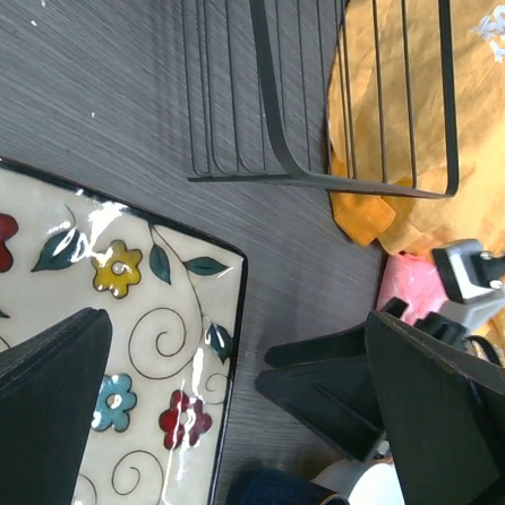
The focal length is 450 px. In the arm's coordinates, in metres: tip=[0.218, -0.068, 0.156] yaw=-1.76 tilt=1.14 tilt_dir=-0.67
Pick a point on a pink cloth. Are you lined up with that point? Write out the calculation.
Pink cloth: pixel (410, 279)
Going straight down, the gripper lands at: (63, 308)
Gap right in the picture ≈ 0.391 m
Gap up in the picture ≈ 0.024 m
Picture right, in the arm's axes = (cos(yaw), sin(yaw)) = (cos(-1.76), sin(-1.76)) = (-0.188, -0.982)
Picture up, in the arm's axes = (-sin(yaw), cos(yaw)) = (0.982, -0.188)
Move = gap right × picture right + gap up × picture up = 0.391 × (-0.188, -0.982) + 0.024 × (0.982, -0.188) = (-0.050, -0.388) m
Target = tip + move = (0.218, -0.068) + (-0.050, -0.388) = (0.168, -0.456) m
Distance to move = √((-0.050)² + (-0.388)²) = 0.391 m
Lined up (within 0.02 m)? 0.391 ≥ 0.02, so no
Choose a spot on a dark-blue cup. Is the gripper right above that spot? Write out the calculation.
Dark-blue cup: pixel (270, 501)
Going straight down, the gripper lands at: (63, 308)
Gap right in the picture ≈ 0.143 m
Gap up in the picture ≈ -0.143 m
Picture right, in the arm's axes = (cos(yaw), sin(yaw)) = (cos(-1.76), sin(-1.76)) = (-0.188, -0.982)
Picture up, in the arm's axes = (-sin(yaw), cos(yaw)) = (0.982, -0.188)
Move = gap right × picture right + gap up × picture up = 0.143 × (-0.188, -0.982) + (-0.143) × (0.982, -0.188) = (-0.167, -0.114) m
Target = tip + move = (0.218, -0.068) + (-0.167, -0.114) = (0.051, -0.182) m
Distance to move = √((-0.167)² + (-0.114)²) = 0.202 m
Lined up (within 0.02 m)? 0.202 ≥ 0.02, so no
